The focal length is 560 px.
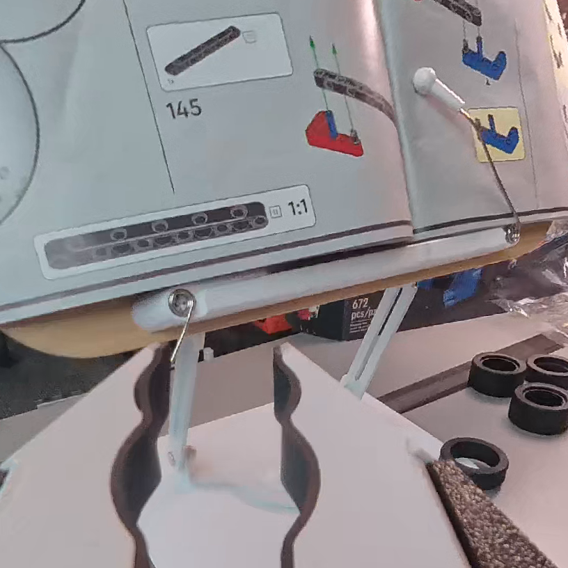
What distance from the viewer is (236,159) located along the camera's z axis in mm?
241

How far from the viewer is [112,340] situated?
9.00 inches

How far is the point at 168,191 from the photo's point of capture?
22.8 cm

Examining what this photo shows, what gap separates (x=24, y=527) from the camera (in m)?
0.07

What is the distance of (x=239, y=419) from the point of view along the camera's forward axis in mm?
431

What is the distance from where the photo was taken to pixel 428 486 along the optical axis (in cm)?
8.8

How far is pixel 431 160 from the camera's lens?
0.29 m

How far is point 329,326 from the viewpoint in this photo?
0.58 meters
